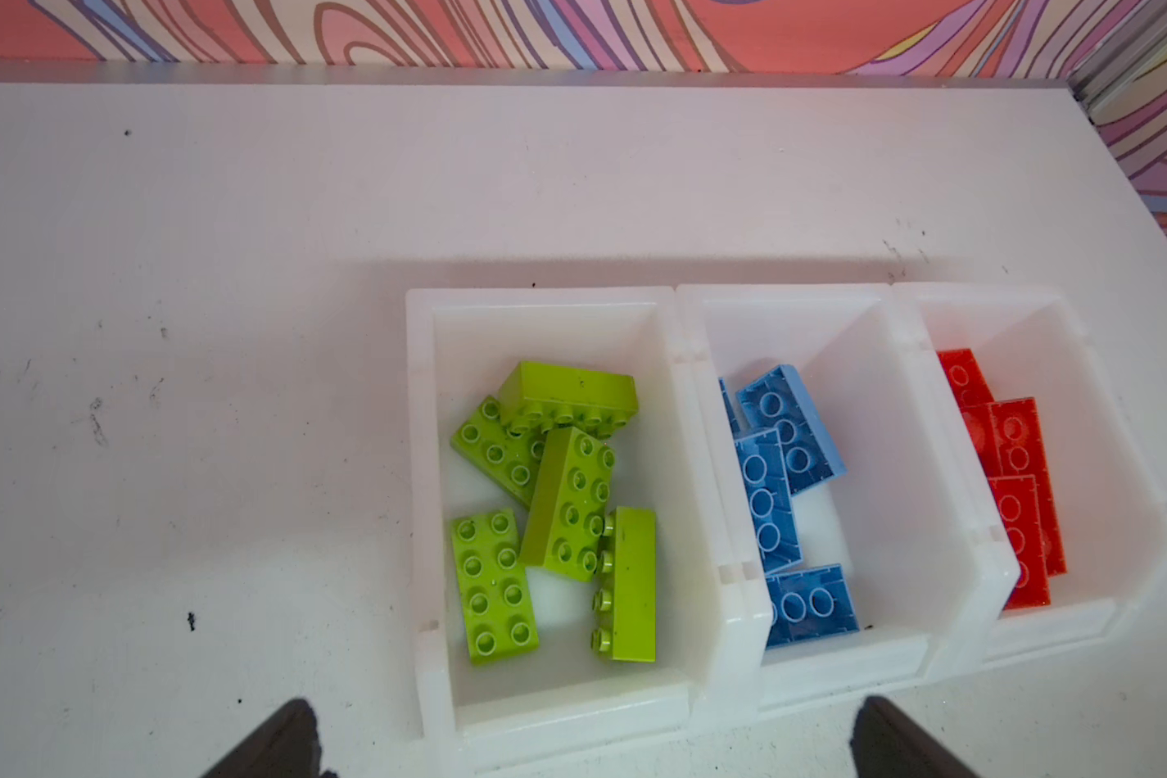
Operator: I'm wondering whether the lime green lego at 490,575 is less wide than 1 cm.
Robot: Nope.
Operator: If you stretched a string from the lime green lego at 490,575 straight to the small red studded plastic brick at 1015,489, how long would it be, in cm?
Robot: 28.1 cm.
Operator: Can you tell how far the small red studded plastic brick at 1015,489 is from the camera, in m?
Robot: 0.297 m.
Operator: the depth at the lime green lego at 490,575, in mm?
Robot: 260 mm.
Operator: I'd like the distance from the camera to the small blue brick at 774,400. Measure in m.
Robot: 0.314 m.
